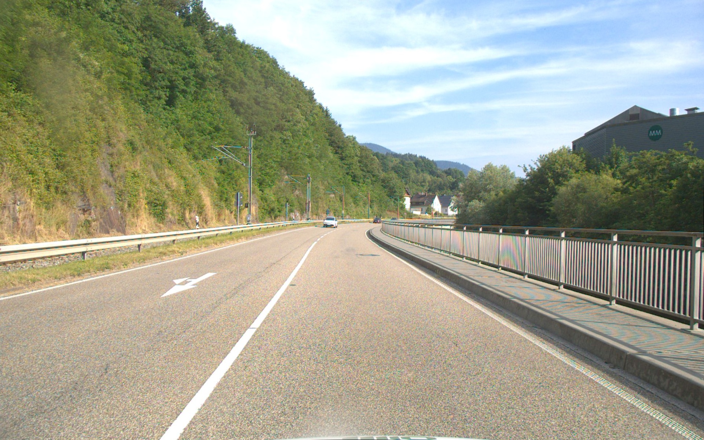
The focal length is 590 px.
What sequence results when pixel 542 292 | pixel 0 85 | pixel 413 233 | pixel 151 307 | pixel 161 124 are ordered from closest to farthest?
pixel 151 307, pixel 542 292, pixel 0 85, pixel 413 233, pixel 161 124

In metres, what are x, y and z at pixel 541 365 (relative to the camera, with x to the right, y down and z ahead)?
(1.94, 1.50, 6.24)

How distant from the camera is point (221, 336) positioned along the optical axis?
743 centimetres

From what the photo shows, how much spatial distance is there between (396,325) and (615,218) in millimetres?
56104

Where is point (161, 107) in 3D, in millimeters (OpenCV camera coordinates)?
(-21323, -11245, 64395)

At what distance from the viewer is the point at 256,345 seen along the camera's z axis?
699 centimetres

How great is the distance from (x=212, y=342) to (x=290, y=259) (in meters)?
14.5

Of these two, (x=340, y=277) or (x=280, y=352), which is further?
(x=340, y=277)

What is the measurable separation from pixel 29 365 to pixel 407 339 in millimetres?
4171

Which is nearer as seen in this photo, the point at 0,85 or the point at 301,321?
the point at 301,321

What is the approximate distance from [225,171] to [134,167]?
106ft

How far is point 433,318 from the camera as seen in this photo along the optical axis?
30.1ft

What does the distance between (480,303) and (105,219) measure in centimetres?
3283

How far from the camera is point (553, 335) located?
25.9ft

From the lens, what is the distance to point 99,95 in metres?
41.0

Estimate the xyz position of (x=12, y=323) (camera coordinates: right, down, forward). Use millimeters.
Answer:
(-4750, 1404, 8148)

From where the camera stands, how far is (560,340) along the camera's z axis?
7.56 meters

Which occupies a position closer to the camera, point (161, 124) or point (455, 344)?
point (455, 344)

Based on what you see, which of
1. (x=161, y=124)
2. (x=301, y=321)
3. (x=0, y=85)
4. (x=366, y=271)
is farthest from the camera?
(x=161, y=124)

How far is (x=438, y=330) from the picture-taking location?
26.7ft

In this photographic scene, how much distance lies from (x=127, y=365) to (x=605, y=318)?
20.5ft

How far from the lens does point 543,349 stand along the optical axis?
7054 millimetres

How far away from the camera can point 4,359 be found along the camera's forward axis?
6.09 m
